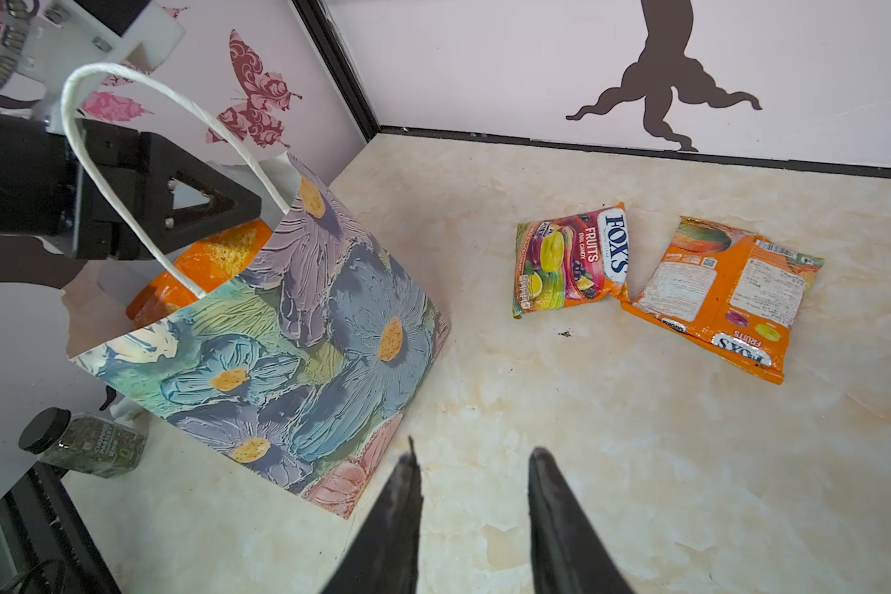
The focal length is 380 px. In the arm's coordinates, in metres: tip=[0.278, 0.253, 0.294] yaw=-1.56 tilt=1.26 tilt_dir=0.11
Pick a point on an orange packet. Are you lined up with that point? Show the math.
Orange packet: pixel (720, 295)
Going straight down, the gripper lands at: (575, 591)
Gap right in the picture ≈ 0.177 m
Gap up in the picture ≈ 0.193 m
Picture right, in the arm's axes = (cos(yaw), sin(yaw)) = (cos(-1.56), sin(-1.56)) = (0.011, -1.000)
Picture up, in the arm's axes = (-sin(yaw), cos(yaw)) = (1.000, 0.011)
Move = gap right × picture right + gap up × picture up = 0.177 × (0.011, -1.000) + 0.193 × (1.000, 0.011) = (0.195, -0.175) m
New position = tip + move = (0.278, 0.253) + (0.195, -0.175) = (0.473, 0.078) m
Length of the move = √(0.195² + (-0.175)²) = 0.262 m
Lined up (within 0.02 m)? 0.262 ≥ 0.02, so no
